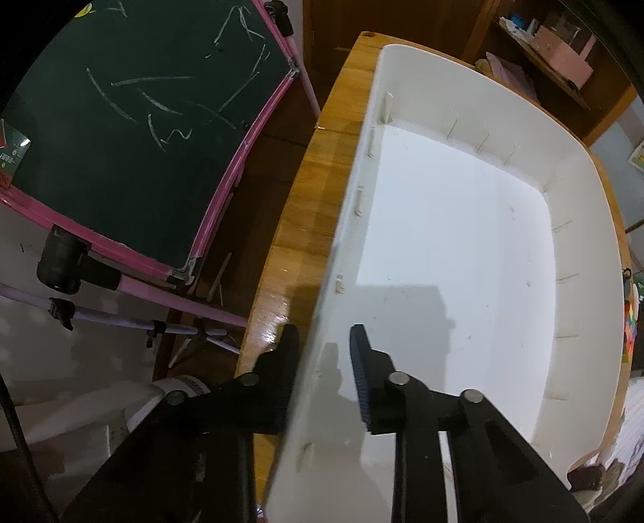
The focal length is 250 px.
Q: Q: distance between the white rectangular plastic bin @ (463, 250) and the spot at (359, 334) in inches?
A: ~5.0 inches
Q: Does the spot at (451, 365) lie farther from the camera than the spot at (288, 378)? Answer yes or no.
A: yes
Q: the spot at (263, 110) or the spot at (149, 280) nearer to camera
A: the spot at (149, 280)
